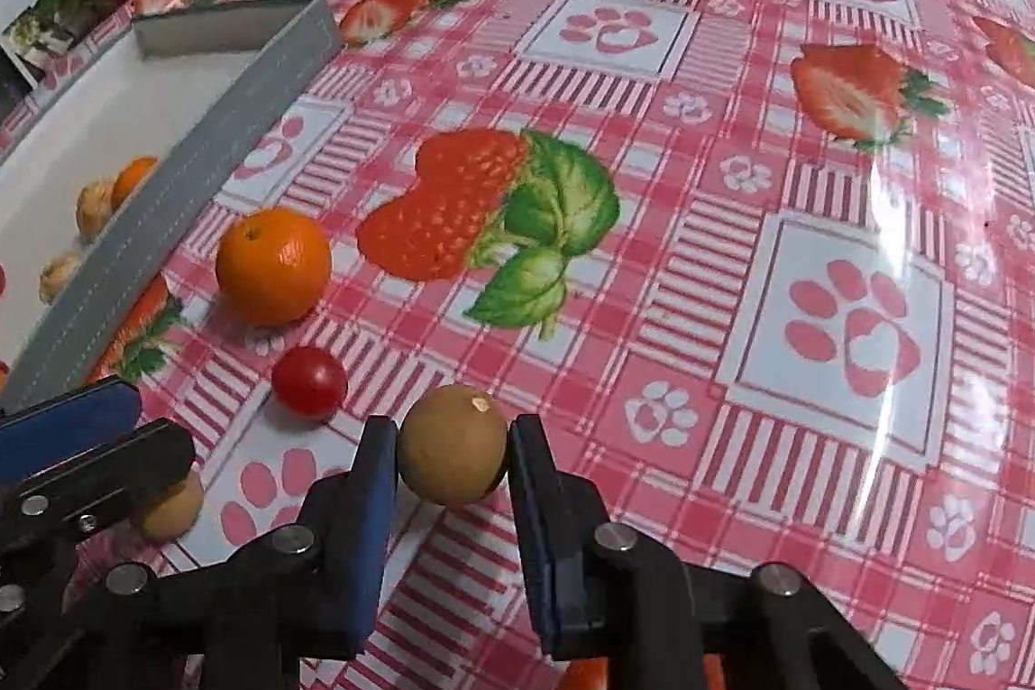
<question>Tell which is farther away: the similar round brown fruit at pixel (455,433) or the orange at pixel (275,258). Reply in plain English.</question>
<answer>That would be the orange.</answer>
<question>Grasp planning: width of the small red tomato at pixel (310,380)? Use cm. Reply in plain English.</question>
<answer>I'd say 2.2cm.</answer>
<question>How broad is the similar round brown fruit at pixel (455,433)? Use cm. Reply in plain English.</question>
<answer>That'd be about 2.3cm.</answer>
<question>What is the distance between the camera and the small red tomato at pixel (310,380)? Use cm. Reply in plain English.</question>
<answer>Estimated at 15.2cm.</answer>
